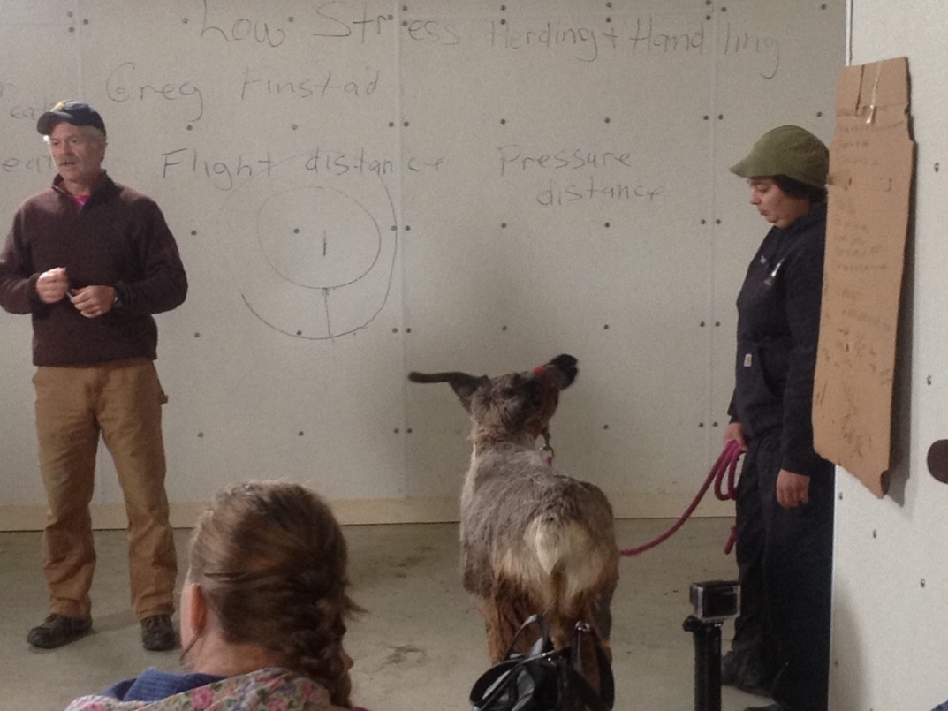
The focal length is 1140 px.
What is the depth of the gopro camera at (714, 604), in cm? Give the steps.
Opposite edges: (689, 600), (740, 600)
Physical size ~ 8.7 cm
Apparent size = 740 - 689 = 51 px
Depth = focal length * physical size / apparent size = 1140 * 8.7 / 51 = 194.5 cm
